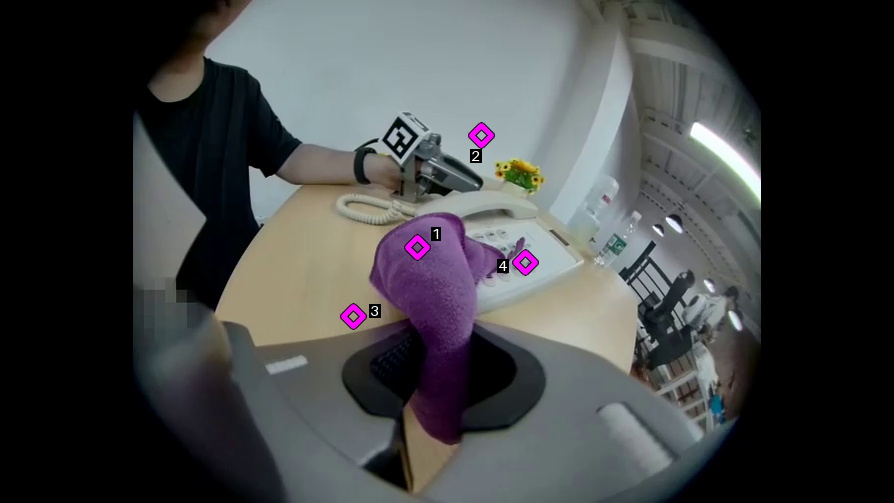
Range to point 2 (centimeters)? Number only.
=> 72.7
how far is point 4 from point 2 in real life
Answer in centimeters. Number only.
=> 88.4
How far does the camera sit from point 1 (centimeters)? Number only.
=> 10.0
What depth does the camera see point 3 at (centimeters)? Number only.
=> 10.4
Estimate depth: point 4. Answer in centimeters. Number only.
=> 15.9
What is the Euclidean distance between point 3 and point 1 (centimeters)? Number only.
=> 8.2
